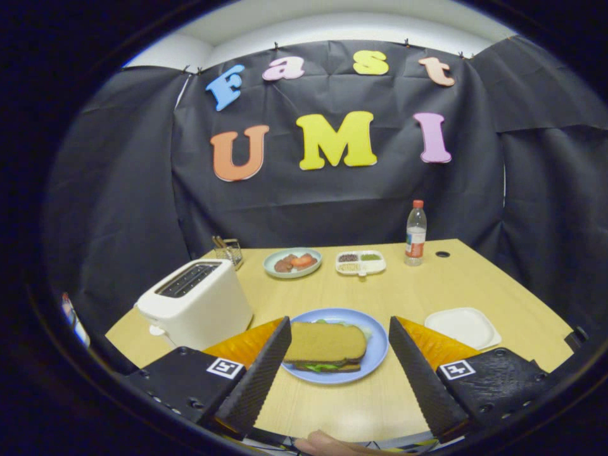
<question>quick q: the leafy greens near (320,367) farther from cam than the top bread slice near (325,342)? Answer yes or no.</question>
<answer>no</answer>
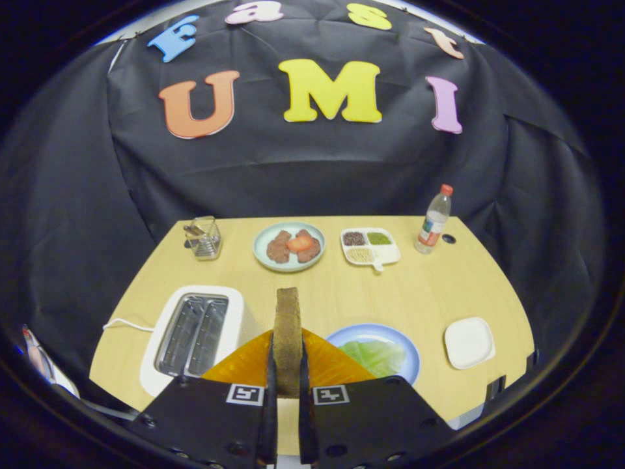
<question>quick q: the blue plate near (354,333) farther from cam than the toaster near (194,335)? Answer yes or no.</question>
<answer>yes</answer>
